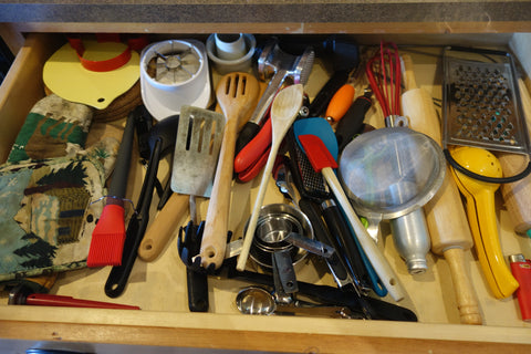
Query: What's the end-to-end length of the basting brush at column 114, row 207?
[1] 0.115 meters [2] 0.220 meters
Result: 2
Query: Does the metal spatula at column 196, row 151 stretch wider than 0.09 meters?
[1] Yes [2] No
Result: 2
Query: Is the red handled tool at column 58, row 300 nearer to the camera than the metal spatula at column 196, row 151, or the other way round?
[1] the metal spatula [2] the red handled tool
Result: 2
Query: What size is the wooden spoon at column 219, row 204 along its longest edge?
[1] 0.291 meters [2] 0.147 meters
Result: 1
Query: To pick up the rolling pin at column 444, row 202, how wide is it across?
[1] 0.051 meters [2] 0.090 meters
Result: 1
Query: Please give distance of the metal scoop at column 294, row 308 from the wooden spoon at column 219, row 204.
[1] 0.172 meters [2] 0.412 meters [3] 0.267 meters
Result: 1
